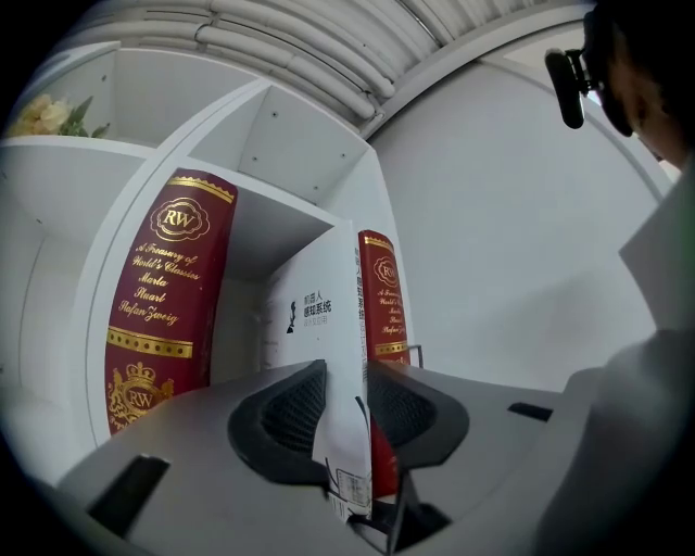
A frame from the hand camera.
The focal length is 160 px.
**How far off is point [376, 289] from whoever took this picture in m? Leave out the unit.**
0.13

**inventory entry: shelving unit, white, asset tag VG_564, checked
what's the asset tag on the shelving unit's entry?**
VG_564

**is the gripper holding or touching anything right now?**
yes, it has a white book between its black fingers.

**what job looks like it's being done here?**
putting a book on a shelf or taking one off

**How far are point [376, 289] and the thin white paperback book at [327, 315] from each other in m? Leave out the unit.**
0.05

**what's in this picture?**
a fisheye view of a gripper with black fingers around a white book at a white shelf, with dark red and gold spines on either side and part of a person at the right edge.

